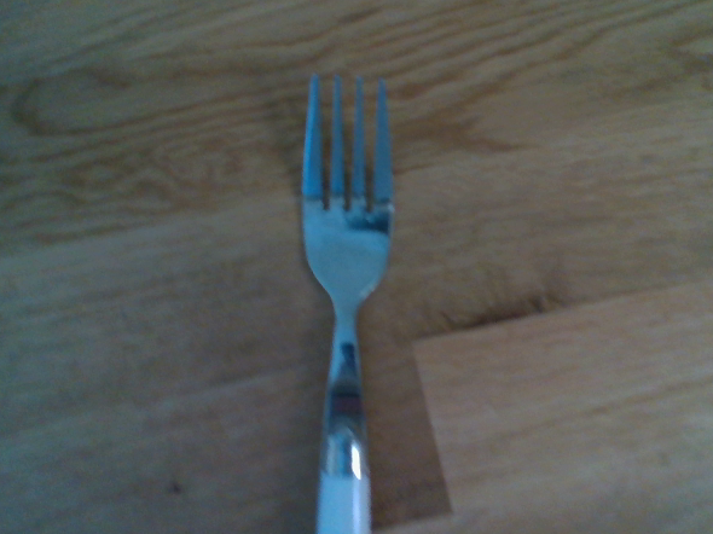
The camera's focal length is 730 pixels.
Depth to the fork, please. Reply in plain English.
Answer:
It's 0.224m away.
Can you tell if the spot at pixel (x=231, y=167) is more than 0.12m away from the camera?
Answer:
yes
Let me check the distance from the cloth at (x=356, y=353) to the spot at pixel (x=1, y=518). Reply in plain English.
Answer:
No cloth in view, so I can't say.
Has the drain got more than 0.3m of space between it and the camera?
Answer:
I don't see a drain.
